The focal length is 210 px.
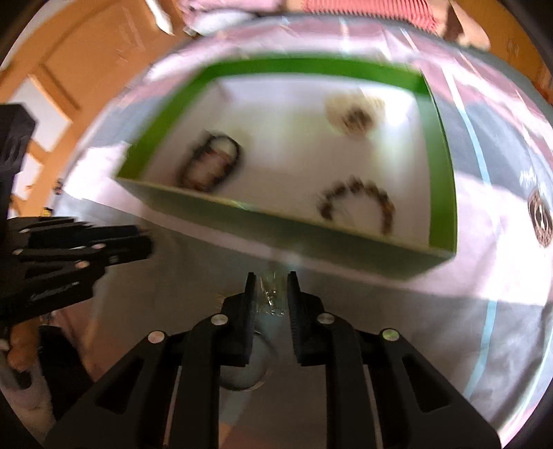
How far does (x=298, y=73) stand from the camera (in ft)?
0.683

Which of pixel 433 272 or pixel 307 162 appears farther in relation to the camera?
pixel 307 162

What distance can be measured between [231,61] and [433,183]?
267 millimetres

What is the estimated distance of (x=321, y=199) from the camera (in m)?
0.184

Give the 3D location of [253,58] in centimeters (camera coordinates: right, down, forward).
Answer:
(-2.4, -20.6, 20.2)

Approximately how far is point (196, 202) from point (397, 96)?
0.243 metres

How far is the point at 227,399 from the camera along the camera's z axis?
0.130 meters

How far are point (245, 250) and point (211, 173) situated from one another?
0.093 metres

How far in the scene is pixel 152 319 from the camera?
17.1 cm

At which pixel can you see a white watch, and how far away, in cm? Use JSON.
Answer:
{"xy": [354, 116], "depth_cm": 18.1}

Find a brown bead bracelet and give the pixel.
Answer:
[359,204]

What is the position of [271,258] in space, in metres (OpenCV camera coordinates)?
(-0.002, 0.027, 0.173)

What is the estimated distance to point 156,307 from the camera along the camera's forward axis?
17.5 centimetres

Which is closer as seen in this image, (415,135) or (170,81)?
(415,135)

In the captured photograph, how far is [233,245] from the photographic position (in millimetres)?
184

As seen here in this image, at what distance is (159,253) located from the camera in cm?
19.8

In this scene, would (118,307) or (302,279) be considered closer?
(302,279)

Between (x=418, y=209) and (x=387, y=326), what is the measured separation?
0.105 metres

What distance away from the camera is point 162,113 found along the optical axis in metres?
0.197
